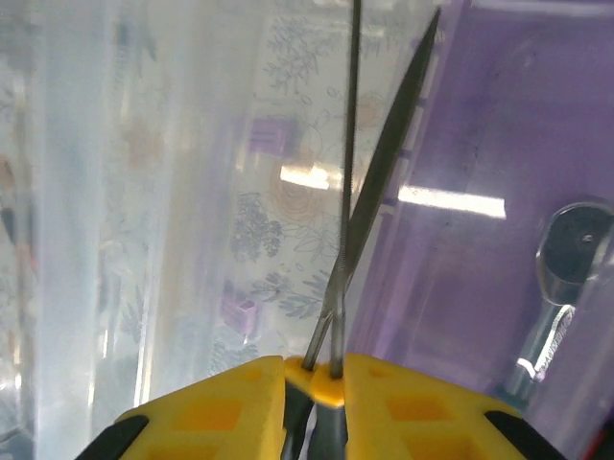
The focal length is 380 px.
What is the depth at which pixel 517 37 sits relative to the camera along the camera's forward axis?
0.151m

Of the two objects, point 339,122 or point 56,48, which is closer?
point 339,122

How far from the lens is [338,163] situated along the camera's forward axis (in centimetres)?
19.8

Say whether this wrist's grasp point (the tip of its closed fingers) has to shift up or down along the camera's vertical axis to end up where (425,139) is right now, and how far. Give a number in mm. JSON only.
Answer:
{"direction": "up", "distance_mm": 78}

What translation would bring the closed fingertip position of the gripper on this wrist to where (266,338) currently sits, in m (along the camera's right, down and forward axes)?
(-0.029, 0.035, 0.148)

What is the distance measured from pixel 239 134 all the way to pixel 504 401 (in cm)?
19.9

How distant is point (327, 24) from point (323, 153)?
0.065 meters

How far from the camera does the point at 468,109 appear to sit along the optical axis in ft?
0.537

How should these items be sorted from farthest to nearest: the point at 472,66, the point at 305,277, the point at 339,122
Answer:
the point at 305,277 → the point at 339,122 → the point at 472,66

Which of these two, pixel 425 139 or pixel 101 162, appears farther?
pixel 101 162

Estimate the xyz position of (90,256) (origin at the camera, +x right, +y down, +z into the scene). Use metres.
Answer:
(-0.195, 0.024, 0.330)

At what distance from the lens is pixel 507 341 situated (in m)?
0.169

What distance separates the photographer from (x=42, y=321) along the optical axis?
394 mm

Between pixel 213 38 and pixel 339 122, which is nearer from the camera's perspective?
pixel 339 122

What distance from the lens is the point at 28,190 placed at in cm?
36.8

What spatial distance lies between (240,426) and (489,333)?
0.482 feet

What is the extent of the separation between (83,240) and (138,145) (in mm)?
118

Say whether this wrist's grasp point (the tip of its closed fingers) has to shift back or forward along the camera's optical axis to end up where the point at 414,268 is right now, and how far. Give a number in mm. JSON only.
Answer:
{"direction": "forward", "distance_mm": 93}

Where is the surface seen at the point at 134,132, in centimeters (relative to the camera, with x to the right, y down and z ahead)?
(-13.0, -7.2, 27.6)

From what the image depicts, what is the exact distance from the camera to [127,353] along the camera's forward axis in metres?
0.324

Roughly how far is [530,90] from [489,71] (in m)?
0.018

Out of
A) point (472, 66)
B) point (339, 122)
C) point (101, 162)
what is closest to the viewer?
point (472, 66)

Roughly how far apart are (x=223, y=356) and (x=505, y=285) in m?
0.189

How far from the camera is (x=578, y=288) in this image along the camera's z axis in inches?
5.70

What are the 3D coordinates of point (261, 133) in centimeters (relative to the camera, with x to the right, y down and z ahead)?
(-2.8, -5.6, 21.9)

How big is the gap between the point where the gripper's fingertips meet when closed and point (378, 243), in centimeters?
11.0

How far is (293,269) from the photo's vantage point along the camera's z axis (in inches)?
8.77
